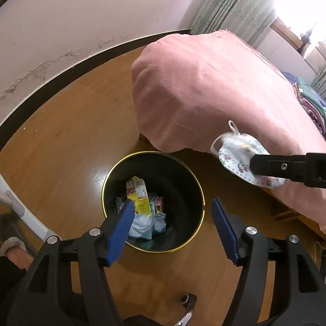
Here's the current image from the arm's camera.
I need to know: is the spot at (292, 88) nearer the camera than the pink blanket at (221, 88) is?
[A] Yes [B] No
B
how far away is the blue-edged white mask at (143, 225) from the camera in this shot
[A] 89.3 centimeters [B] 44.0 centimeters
B
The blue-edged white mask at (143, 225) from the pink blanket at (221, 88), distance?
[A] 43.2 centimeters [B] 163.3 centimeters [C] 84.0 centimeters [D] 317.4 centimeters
A
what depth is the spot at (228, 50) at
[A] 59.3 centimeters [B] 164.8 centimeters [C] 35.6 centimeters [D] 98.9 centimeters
A
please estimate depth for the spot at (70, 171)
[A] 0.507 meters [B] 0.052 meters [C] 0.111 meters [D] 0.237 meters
A
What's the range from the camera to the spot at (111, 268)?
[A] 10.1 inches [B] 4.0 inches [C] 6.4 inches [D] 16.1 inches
D
